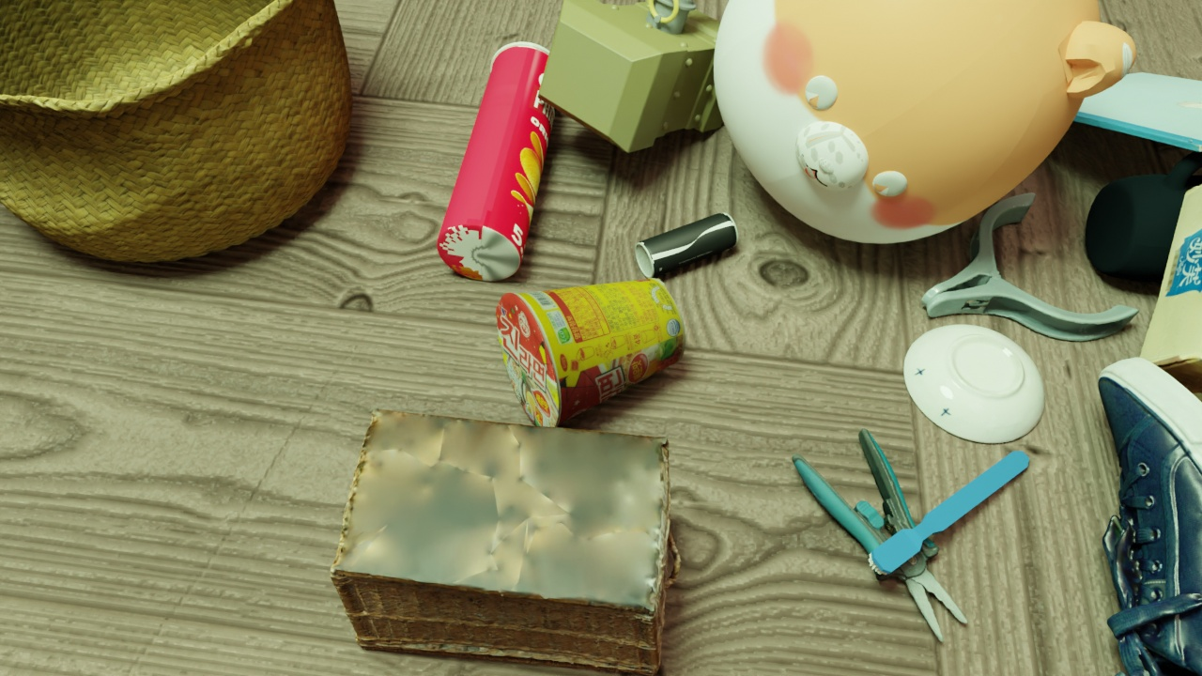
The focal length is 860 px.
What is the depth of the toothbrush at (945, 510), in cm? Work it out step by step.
Edges: (873, 568), (1025, 453)
Physical size parallel to the image plane ≈ 12.7 cm
Size in the image = sqrt((1025 - 873)^2 + (568 - 453)^2) = 191 px
Depth = focal length * physical size / size in the image = 860 * 12.7 / 191 = 57.2 cm
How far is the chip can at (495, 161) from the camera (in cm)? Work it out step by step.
Edges: (534, 44), (471, 278)
Physical size parallel to the image plane ≈ 20.7 cm
Size in the image = sqrt((534 - 471)^2 + (278 - 44)^2) = 242 px
Depth = focal length * physical size / size in the image = 860 * 20.7 / 242 = 73.6 cm
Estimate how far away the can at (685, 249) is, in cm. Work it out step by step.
Edges: (636, 262), (736, 225)
Physical size parallel to the image plane ≈ 8.7 cm
Size in the image = sqrt((736 - 636)^2 + (262 - 225)^2) = 107 px
Depth = focal length * physical size / size in the image = 860 * 8.7 / 107 = 69.9 cm
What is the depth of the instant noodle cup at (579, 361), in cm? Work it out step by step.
Edges: (498, 336), (685, 336)
Physical size parallel to the image plane ≈ 13.3 cm
Size in the image = 685 - 498 = 187 px
Depth = focal length * physical size / size in the image = 860 * 13.3 / 187 = 61.2 cm
